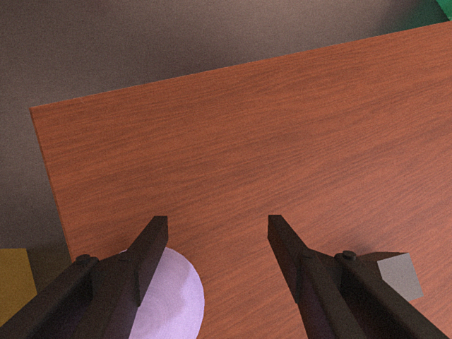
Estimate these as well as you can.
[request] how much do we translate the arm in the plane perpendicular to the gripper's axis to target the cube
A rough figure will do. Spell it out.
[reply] Five inches to the right, then two inches down.
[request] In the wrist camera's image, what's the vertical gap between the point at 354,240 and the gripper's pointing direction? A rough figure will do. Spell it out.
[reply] Two inches down.
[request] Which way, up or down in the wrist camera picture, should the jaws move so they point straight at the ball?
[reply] Down.
